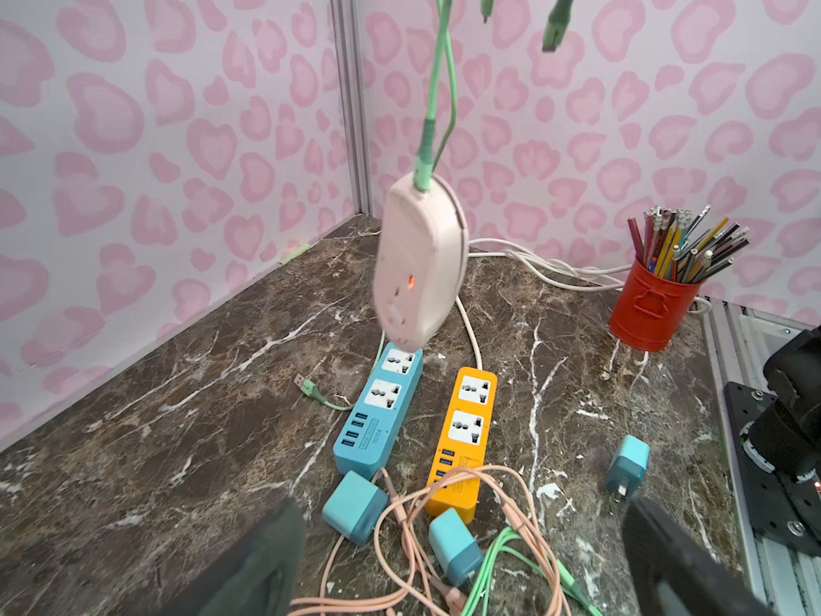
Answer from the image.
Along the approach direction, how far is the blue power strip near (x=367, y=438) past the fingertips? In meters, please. Roughly 0.21 m.
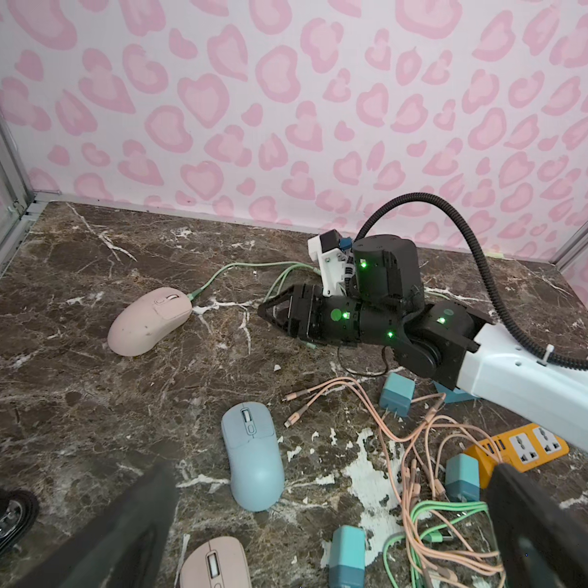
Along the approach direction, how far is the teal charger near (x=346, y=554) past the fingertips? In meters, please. Roughly 0.12 m.
